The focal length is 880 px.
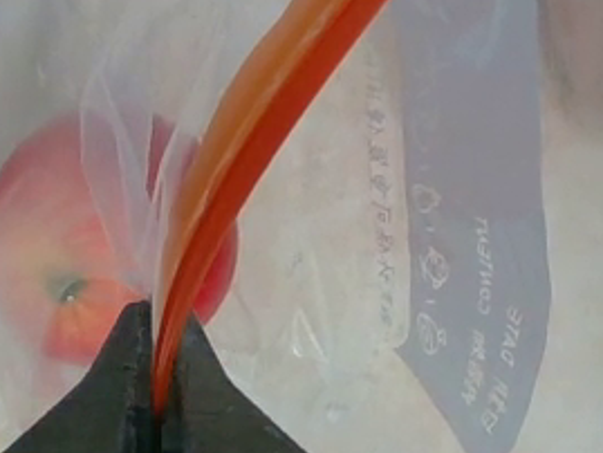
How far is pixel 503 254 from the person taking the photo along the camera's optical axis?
383 mm

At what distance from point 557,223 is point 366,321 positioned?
0.305ft

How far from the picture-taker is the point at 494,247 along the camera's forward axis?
382 mm

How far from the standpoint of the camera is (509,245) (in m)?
0.384

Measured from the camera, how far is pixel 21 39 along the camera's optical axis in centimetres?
31.2

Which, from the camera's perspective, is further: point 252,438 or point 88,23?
point 88,23

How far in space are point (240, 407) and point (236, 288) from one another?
0.810ft

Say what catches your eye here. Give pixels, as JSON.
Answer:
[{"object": "clear zip-top bag", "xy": [438, 241]}]

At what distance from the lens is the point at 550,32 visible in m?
0.379

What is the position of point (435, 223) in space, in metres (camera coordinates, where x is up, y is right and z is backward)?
(0.001, 0.054, -0.373)

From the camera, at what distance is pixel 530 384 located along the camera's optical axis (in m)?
0.392

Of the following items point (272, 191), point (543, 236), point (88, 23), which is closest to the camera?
point (88, 23)

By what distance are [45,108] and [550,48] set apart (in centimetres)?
20.8

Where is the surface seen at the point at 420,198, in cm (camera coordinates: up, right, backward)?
(1.1, 4.7, -37.0)

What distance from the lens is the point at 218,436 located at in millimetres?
92

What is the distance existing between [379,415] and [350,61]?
0.475 ft

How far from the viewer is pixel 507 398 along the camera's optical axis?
0.389 metres
